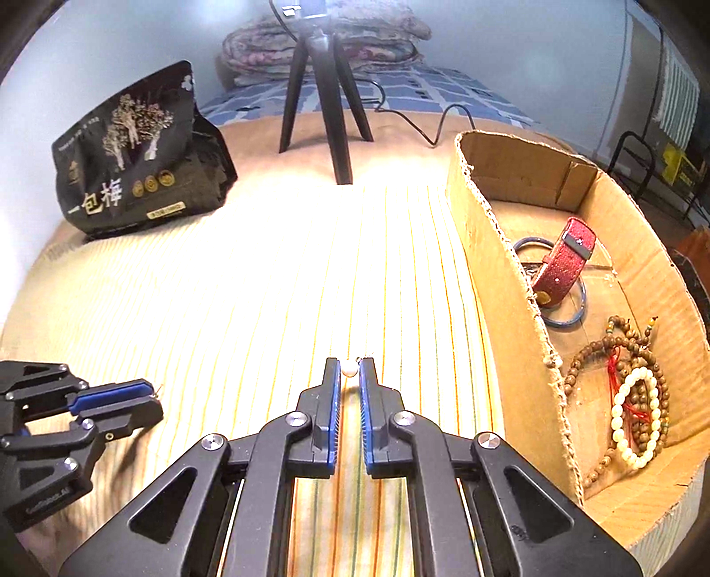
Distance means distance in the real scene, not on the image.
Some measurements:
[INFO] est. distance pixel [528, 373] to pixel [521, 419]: 0.024 m.
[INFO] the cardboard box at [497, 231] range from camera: 0.103 m.
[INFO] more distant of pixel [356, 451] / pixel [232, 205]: Pixel [232, 205].
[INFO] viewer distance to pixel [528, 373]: 0.084 m.
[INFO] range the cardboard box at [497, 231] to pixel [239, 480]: 0.133 m.
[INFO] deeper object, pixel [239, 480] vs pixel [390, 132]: Pixel [390, 132].
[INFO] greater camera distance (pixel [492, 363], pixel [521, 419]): Pixel [492, 363].
